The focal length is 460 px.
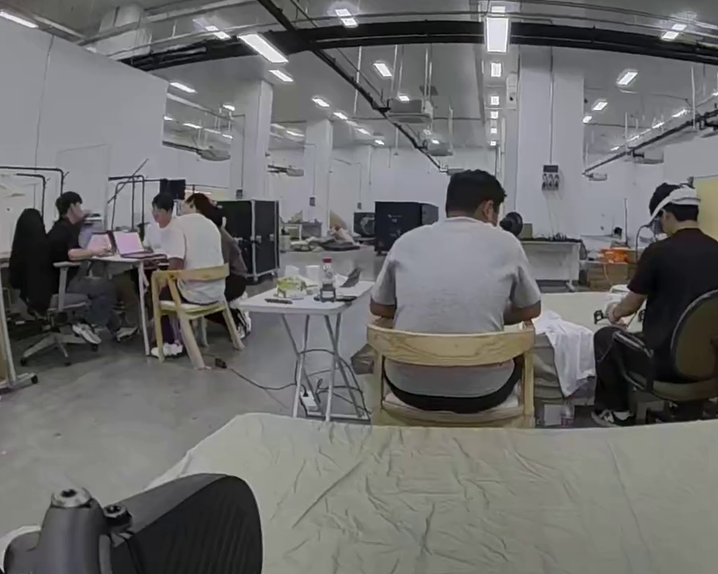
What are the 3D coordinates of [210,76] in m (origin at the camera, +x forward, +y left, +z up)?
(7.559, 2.858, 3.546)

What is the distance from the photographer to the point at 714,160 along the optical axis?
2.654 m

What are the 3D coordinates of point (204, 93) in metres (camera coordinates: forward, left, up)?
(7.810, 3.017, 3.332)

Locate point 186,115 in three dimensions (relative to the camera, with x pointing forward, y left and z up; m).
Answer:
(7.799, 3.291, 2.918)

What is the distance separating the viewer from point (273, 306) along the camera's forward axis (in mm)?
1813

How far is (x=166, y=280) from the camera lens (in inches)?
127.99

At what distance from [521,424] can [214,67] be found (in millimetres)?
7968

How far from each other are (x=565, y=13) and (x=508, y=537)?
7.183m

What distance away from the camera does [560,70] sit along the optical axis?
5.905 metres

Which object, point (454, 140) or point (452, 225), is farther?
point (454, 140)

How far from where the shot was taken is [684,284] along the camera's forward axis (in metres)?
1.421

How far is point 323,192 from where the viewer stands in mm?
8164

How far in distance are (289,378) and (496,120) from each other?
6056mm

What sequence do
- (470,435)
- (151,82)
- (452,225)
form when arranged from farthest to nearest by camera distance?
(151,82) > (452,225) > (470,435)

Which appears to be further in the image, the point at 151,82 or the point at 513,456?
the point at 151,82

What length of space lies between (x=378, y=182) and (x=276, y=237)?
2.053 meters

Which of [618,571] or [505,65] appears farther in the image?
[505,65]

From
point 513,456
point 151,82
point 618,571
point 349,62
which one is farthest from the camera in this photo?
point 349,62

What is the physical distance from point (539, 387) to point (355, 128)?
694.4 centimetres

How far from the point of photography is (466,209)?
1.551 meters

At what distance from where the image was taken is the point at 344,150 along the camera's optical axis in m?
8.144

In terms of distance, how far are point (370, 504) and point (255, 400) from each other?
6.397 feet

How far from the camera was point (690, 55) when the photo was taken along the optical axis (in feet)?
15.515
